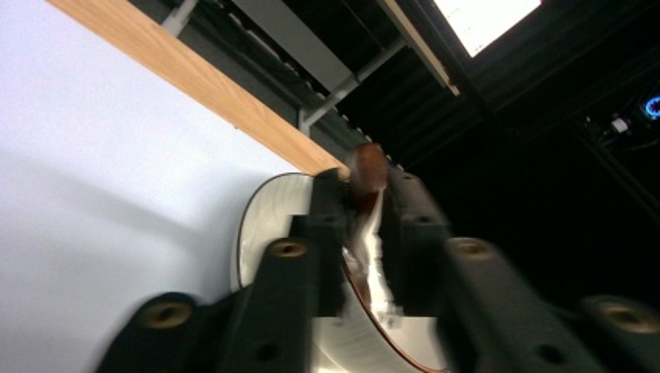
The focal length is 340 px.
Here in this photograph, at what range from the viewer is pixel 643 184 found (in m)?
1.08

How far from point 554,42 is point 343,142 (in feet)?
4.50

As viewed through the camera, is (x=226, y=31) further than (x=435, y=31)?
Yes

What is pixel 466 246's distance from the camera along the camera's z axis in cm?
7.3

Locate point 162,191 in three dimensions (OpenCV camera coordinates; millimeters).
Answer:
(-91, 3, 185)

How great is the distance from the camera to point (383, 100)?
2.30 metres

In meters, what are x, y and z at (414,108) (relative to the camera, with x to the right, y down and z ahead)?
(0.600, -0.543, 2.337)

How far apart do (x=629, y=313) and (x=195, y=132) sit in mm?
231

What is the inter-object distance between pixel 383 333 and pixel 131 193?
138mm

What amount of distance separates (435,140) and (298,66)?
3.763ft

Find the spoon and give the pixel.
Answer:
[366,176]

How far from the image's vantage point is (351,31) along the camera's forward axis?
182.3cm

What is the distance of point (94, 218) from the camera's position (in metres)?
0.15

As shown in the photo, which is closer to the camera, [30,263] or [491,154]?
[30,263]

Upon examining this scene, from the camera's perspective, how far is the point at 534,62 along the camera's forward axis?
2059 millimetres

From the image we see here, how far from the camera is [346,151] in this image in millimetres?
2146

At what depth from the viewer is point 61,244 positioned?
0.438 ft

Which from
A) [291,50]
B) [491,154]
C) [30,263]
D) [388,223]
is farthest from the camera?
[291,50]
